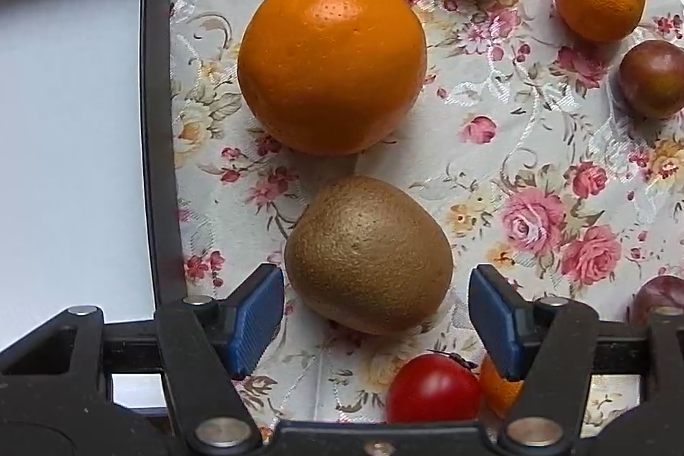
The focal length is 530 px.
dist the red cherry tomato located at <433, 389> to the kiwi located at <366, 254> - 6 centimetres
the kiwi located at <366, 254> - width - 5 centimetres
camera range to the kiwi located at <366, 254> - 16 centimetres
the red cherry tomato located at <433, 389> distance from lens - 17 centimetres
